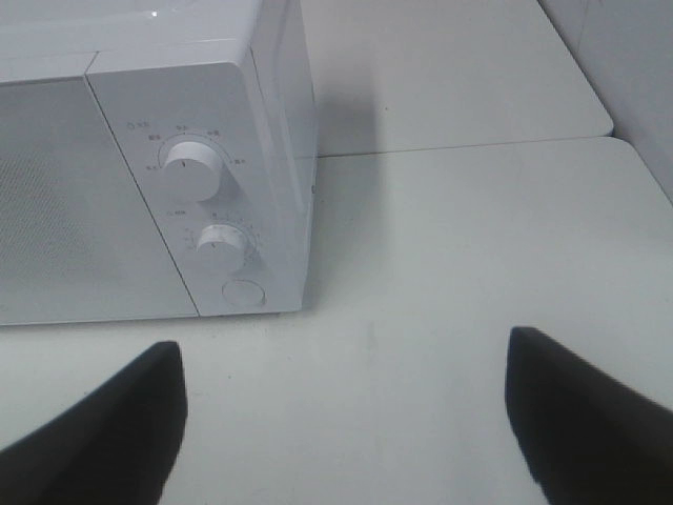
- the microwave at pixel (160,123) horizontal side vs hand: left
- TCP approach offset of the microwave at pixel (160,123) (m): 0.223
